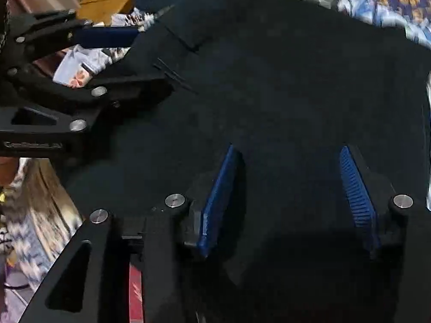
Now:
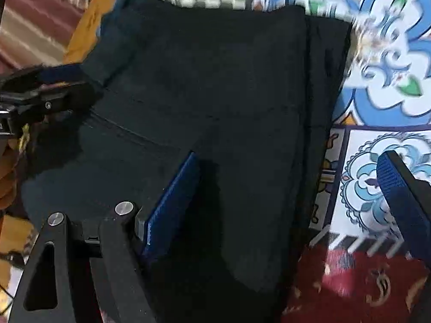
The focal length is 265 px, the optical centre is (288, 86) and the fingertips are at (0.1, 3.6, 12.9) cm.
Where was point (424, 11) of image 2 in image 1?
out of view
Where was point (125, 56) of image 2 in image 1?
[219, 22]
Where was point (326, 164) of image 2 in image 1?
[413, 165]
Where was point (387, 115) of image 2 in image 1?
out of view
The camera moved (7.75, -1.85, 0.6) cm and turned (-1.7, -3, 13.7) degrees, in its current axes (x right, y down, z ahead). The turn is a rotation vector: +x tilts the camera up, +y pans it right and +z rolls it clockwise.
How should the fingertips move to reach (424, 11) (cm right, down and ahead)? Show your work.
Same point in image 1: out of view, so can't triangulate
Depth ~ 16.6 cm
Right of the camera ~ 9.8 cm
Down from the camera ~ -5.3 cm
From the fingertips = (right, down, depth) - fingertips = (9.8, -5.3, 16.6) - (0.1, 3.6, 12.9) = (9.7, -8.9, 3.7) cm
Is that point where the fingertips would close? no
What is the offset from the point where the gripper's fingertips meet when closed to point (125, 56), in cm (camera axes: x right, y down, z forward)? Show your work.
Same point in image 1: (219, 22)
Lens distortion: too large to triangulate
Depth ~ 17.7 cm
Right of the camera ~ -12.7 cm
Down from the camera ~ -2.3 cm
From the fingertips = (right, down, depth) - fingertips = (-12.7, -2.3, 17.7) - (0.1, 3.6, 12.9) = (-12.8, -5.9, 4.8) cm
Is that point where the fingertips would close? no
